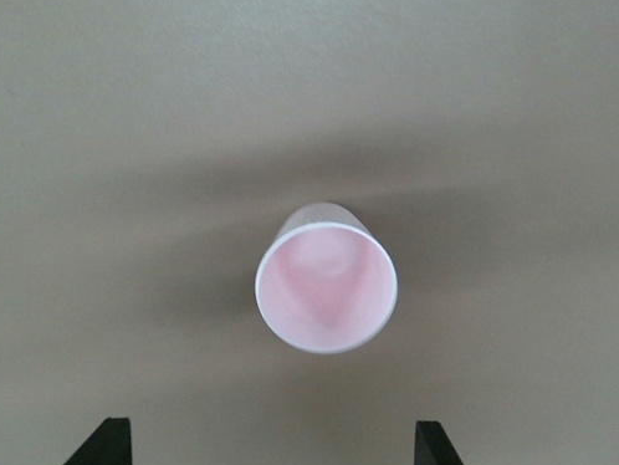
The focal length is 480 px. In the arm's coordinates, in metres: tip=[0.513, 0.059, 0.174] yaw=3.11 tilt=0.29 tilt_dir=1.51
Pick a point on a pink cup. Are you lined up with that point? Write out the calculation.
Pink cup: at (325, 280)
Where the gripper would land: (292, 244)
Gap right in the picture ≈ 0.022 m
Gap up in the picture ≈ -0.026 m
Picture right, in the arm's axes = (cos(yaw), sin(yaw)) = (cos(3.11), sin(3.11)) = (-1.000, 0.032)
Picture up, in the arm's axes = (-sin(yaw), cos(yaw)) = (-0.032, -1.000)
Move = gap right × picture right + gap up × picture up = 0.022 × (-1.000, 0.032) + (-0.026) × (-0.032, -1.000) = (-0.021, 0.027) m
Goal = tip + move = (0.513, 0.059) + (-0.021, 0.027) = (0.492, 0.086) m
Distance to move = √((-0.021)² + 0.027²) = 0.034 m
Lined up (within 0.02 m)? 0.034 ≥ 0.02, so no
